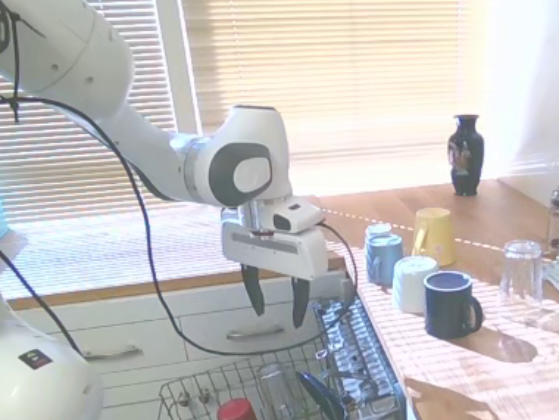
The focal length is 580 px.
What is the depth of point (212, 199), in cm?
77.6
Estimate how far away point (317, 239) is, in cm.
87.3
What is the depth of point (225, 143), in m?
0.764
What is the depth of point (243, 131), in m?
0.793
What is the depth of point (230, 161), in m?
0.756
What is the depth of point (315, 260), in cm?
87.2
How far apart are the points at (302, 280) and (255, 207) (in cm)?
13.7
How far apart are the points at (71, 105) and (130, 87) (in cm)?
6.1
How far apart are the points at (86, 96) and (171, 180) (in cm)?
21.6
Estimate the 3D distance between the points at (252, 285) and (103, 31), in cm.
48.4
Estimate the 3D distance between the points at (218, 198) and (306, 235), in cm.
14.8
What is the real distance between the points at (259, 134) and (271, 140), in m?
0.022
